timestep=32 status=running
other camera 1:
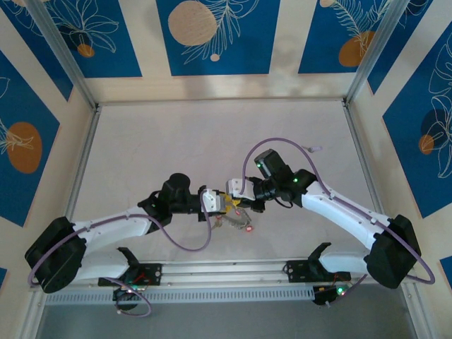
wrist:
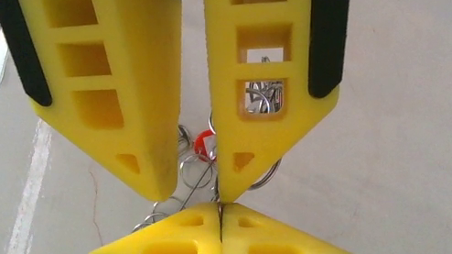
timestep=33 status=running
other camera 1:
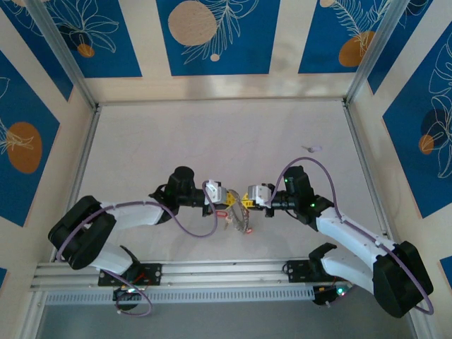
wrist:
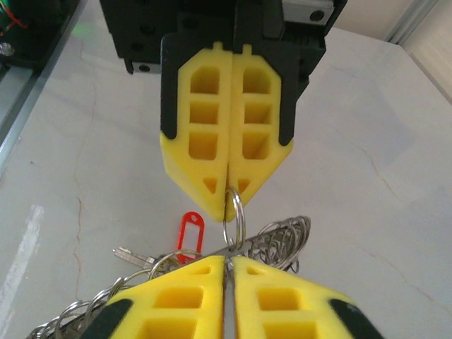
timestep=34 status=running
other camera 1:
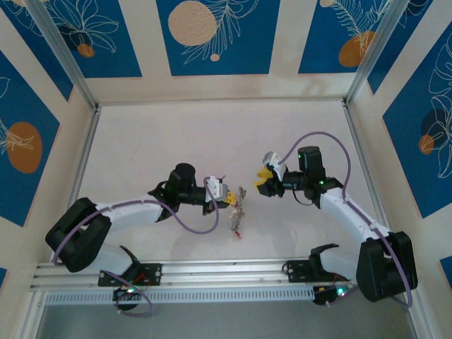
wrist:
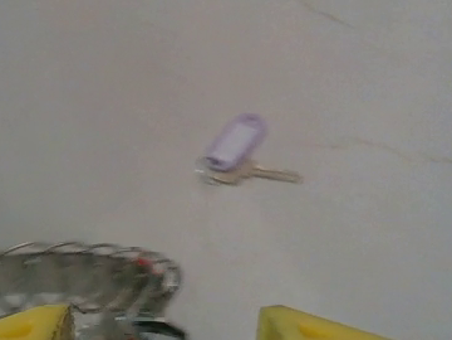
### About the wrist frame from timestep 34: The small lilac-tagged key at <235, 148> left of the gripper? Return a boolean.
False

